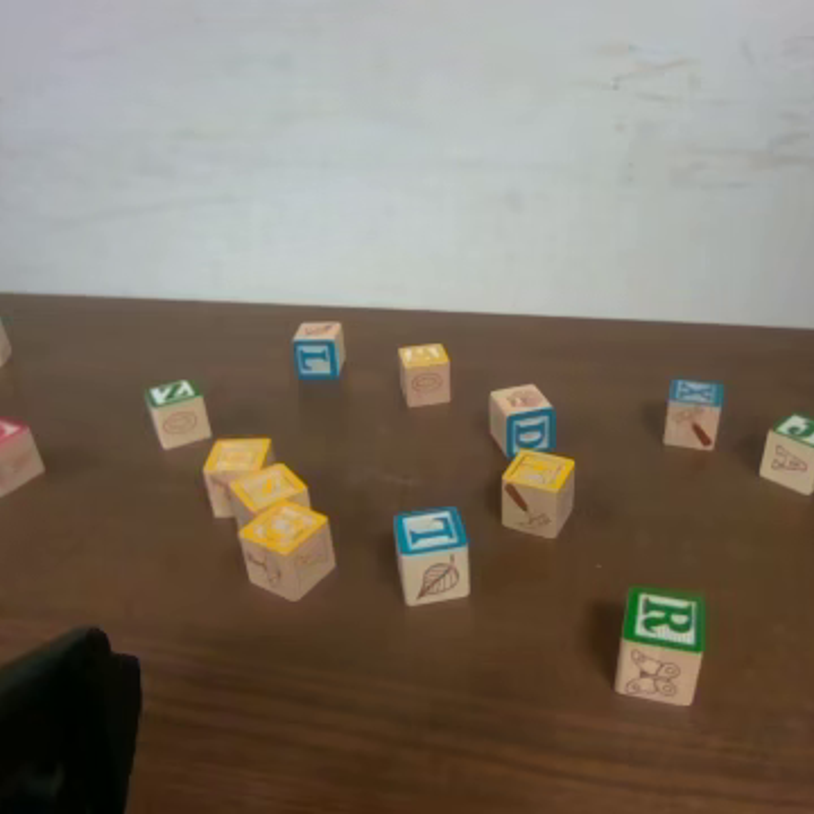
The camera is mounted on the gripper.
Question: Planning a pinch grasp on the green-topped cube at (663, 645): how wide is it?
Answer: 31 millimetres

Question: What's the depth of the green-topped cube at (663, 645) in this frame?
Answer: 277 millimetres

